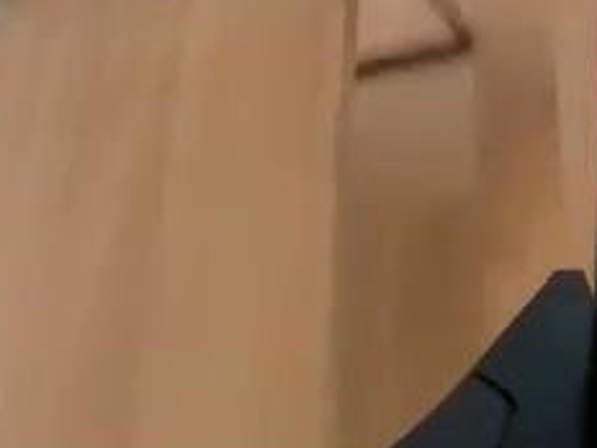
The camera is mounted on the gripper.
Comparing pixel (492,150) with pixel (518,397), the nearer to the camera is pixel (518,397).
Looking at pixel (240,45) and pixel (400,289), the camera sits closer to pixel (240,45).
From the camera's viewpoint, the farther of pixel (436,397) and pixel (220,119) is pixel (436,397).
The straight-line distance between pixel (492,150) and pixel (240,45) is 161 millimetres.
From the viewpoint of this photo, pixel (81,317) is 347 millimetres away.
